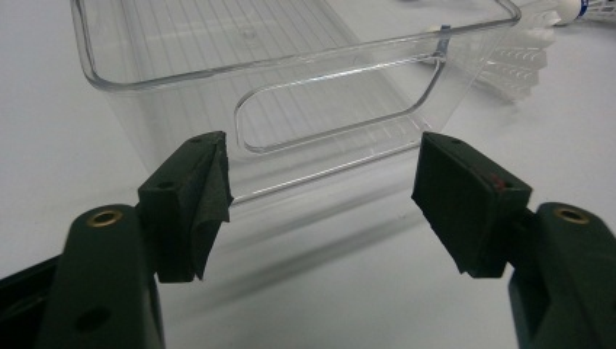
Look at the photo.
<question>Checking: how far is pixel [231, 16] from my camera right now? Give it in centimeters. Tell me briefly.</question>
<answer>In this image, the depth of pixel [231, 16] is roughly 24.0 cm.</answer>
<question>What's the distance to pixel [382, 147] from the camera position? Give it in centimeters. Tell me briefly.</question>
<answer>The estimated depth of pixel [382, 147] from the camera is 18.5 cm.</answer>
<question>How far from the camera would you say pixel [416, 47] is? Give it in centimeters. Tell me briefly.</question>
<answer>Pixel [416, 47] sits 11.4 cm from the camera.</answer>
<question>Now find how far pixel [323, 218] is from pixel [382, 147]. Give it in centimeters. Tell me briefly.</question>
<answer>Pixel [382, 147] and pixel [323, 218] are 6.0 cm apart.</answer>
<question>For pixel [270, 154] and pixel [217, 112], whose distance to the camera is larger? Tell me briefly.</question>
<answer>Of pixel [270, 154] and pixel [217, 112], the more distant from the viewpoint is pixel [270, 154].</answer>
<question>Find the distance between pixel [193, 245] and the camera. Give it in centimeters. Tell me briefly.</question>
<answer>Along the camera's viewing axis, pixel [193, 245] is 8.0 cm out.</answer>
